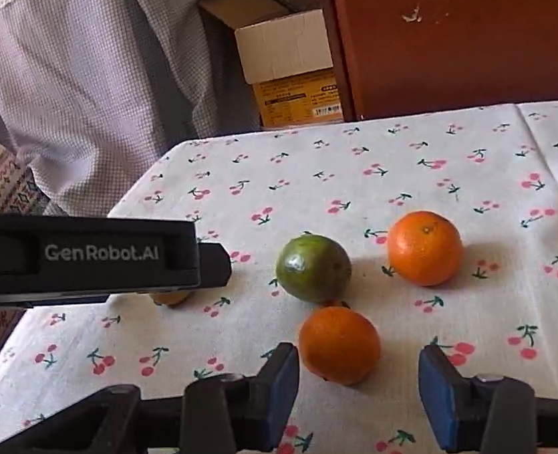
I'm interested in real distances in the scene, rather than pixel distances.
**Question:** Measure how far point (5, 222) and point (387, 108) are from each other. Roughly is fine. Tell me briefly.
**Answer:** Just about 353 millimeters.

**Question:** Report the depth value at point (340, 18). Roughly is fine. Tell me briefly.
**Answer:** 386 millimeters.

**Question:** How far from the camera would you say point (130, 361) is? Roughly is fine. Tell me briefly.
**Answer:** Estimated at 217 millimeters.

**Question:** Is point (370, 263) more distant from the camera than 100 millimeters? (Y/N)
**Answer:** Y

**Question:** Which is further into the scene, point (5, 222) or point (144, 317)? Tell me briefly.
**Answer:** Point (144, 317), it's more distant.

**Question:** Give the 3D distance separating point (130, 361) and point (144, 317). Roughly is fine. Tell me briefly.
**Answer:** Approximately 29 millimeters.

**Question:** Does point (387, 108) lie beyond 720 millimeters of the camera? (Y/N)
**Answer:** N

